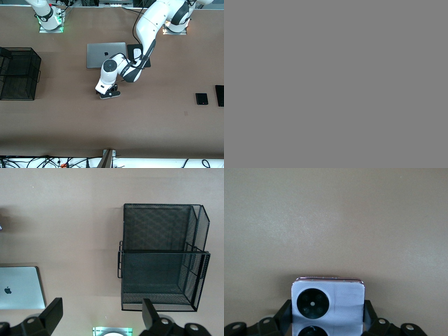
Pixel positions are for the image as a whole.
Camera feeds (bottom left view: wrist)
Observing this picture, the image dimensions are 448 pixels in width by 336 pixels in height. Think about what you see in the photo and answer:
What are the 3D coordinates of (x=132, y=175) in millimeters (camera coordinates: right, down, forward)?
(67, -264, 459)

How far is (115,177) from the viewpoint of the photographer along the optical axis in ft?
1.518

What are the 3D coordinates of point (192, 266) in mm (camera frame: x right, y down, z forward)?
(273, 48, 462)

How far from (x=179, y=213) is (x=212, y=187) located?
13.2 centimetres

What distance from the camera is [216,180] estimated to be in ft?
1.495

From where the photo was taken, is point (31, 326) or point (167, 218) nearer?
point (31, 326)

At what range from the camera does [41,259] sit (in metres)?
0.562

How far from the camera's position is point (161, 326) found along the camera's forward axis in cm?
9.9

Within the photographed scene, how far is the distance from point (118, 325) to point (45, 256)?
46.5cm

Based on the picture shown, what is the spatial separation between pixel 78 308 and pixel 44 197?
0.491 metres

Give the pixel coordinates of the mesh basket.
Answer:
[160, 265]

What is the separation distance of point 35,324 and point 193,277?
1.582 feet

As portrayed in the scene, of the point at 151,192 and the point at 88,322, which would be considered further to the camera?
the point at 88,322

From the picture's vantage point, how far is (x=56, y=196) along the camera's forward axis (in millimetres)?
486

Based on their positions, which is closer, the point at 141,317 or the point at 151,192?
the point at 151,192

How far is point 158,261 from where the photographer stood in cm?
54.6

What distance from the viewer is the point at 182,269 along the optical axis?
21.30 inches

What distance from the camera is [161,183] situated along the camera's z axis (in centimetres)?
46.4
